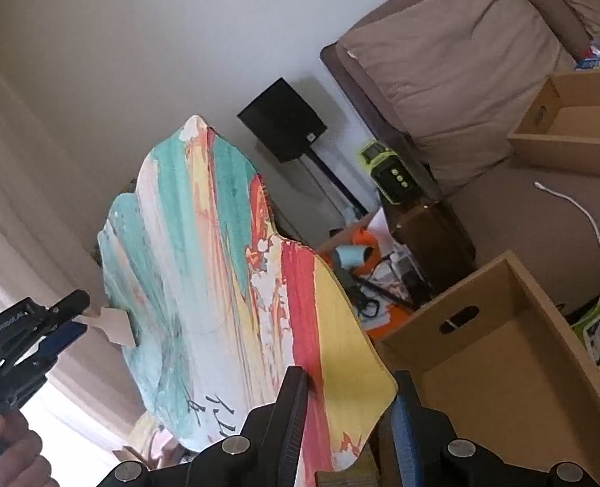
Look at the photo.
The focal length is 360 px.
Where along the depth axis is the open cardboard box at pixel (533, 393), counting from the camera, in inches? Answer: 13.9 inches
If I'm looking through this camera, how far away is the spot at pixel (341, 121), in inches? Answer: 47.4 inches
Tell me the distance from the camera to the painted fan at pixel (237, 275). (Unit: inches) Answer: 5.5 inches
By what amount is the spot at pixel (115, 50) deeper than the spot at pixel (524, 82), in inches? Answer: 15.7 inches
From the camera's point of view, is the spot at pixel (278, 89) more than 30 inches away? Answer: yes
